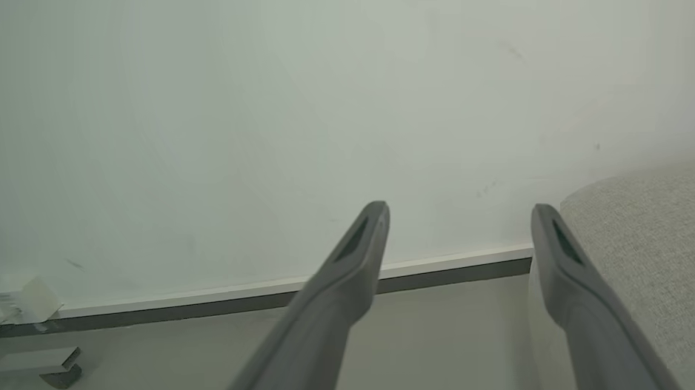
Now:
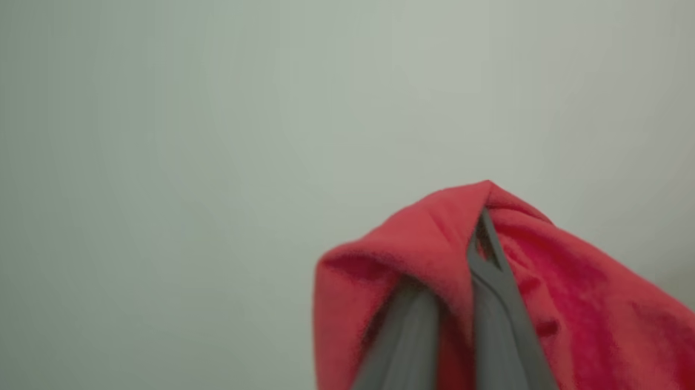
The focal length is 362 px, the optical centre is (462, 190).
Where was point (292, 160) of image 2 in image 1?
out of view
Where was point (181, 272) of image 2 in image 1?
[167, 79]
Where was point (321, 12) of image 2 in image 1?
out of view
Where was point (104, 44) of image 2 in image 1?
out of view
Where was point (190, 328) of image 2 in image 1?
[188, 150]
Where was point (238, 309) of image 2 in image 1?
[242, 132]
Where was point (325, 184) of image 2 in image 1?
out of view
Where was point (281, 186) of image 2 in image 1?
out of view
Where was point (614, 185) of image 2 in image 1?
out of view
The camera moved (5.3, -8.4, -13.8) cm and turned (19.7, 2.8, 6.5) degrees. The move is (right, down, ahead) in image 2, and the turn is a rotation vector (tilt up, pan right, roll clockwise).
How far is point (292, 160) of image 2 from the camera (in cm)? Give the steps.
Same point in image 1: out of view, so can't triangulate
Depth ~ 64.9 cm
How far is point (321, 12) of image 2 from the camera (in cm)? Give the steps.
Same point in image 1: out of view, so can't triangulate
Depth ~ 61.4 cm
